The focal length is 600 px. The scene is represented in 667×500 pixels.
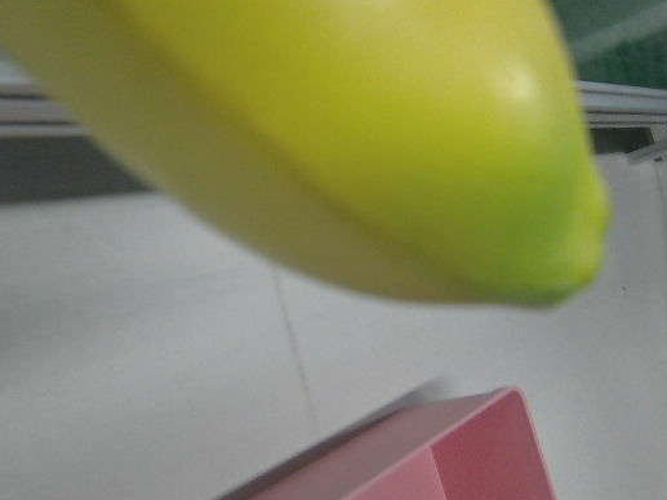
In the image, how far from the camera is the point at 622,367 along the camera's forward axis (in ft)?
2.550

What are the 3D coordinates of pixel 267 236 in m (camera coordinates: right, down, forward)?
(-0.014, -0.003, 0.126)

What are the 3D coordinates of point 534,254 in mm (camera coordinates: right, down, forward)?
(41, 1, 122)

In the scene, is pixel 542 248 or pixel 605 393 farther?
pixel 605 393

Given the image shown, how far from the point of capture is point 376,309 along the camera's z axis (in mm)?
513

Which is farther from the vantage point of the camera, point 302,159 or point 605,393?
point 605,393

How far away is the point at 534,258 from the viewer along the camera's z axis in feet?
0.401

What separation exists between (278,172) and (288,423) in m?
0.346

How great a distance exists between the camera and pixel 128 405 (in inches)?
14.21

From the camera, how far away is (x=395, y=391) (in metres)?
0.506

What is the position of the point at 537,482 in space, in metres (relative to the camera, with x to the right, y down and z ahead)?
(0.152, 0.174, 0.444)

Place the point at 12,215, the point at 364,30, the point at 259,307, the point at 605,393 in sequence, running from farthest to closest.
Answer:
the point at 605,393 → the point at 259,307 → the point at 12,215 → the point at 364,30

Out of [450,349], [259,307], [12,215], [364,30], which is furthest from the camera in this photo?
[450,349]

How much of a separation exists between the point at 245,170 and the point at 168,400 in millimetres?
296

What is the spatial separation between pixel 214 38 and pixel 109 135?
0.112 feet

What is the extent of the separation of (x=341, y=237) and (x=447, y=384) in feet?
1.514

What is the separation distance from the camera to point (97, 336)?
35.9 cm

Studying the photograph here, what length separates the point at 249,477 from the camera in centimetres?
40.1

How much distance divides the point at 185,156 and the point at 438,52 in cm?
5.4

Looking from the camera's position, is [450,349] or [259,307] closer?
[259,307]

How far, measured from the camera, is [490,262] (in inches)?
4.68

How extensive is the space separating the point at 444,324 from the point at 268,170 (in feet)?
1.557

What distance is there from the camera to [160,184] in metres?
0.130
